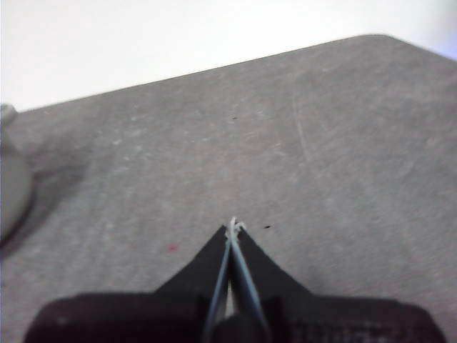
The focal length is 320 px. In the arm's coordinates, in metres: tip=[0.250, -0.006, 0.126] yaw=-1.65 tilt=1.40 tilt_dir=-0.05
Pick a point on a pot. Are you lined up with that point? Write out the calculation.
Pot: pixel (13, 187)
Where the gripper would land if lowered straight down: below the image
Gap right in the image ~ -0.247 m
Gap up in the image ~ 0.181 m
Image right, in the arm's axes = (cos(yaw), sin(yaw)) = (cos(-1.65), sin(-1.65)) = (-0.079, -0.997)
Image up, in the arm's axes = (-sin(yaw), cos(yaw)) = (0.997, -0.079)
Move = gap right * image right + gap up * image up = -0.247 * (-0.079, -0.997) + 0.181 * (0.997, -0.079) = (0.200, 0.232) m
New position = tip + move = (0.250, -0.006) + (0.200, 0.232) = (0.450, 0.226) m
Distance to move = sqrt(0.200**2 + 0.232**2) = 0.306 m
Lined up (within 0.02 m)? 0.306 >= 0.02, so no
